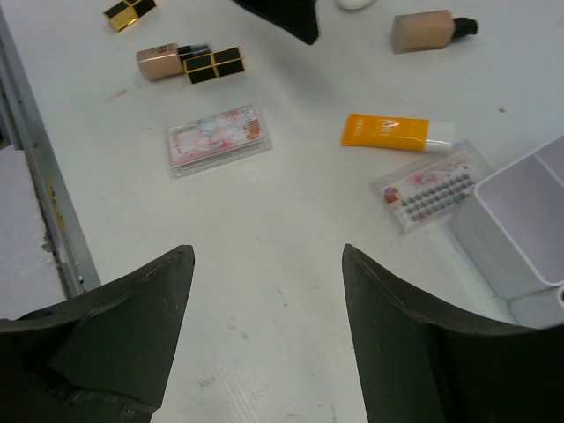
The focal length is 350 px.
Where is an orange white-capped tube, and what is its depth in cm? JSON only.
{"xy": [365, 131], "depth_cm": 38.4}
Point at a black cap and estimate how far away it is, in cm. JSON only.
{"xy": [464, 26], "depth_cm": 41.7}
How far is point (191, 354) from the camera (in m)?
0.32
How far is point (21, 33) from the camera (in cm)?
52.9
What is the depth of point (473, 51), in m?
0.43
